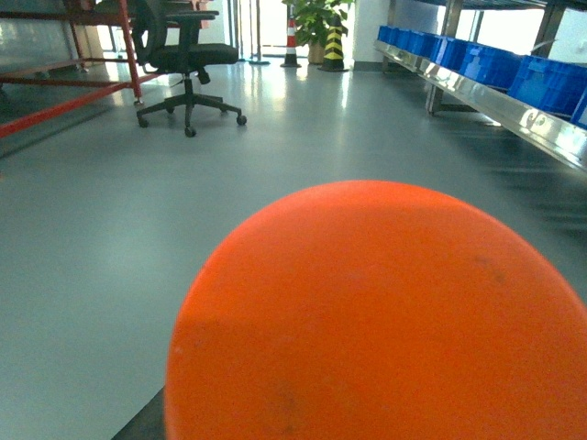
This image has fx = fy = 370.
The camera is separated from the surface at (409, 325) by 6.8 cm.
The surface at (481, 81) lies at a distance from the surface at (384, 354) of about 191.1 cm.
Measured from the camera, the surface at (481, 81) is 165.4 cm away.
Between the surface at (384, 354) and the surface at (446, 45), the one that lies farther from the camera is the surface at (446, 45).
